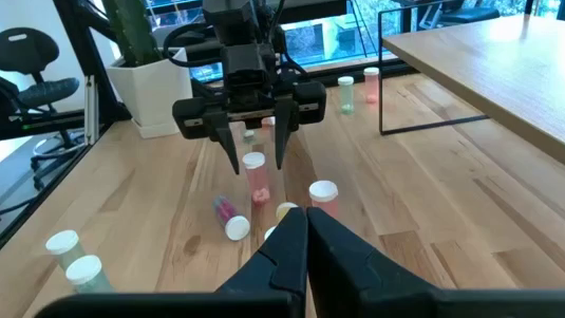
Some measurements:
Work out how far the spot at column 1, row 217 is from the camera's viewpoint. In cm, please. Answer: 44.1 centimeters
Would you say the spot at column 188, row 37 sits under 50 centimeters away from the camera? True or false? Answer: false
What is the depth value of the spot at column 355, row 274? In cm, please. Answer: 6.4 centimeters
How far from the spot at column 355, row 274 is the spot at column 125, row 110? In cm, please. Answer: 79.2 centimeters
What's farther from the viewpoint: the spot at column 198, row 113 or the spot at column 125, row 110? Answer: the spot at column 125, row 110
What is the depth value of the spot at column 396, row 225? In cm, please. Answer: 36.0 centimeters
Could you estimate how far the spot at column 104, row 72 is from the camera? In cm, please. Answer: 71.1 centimeters
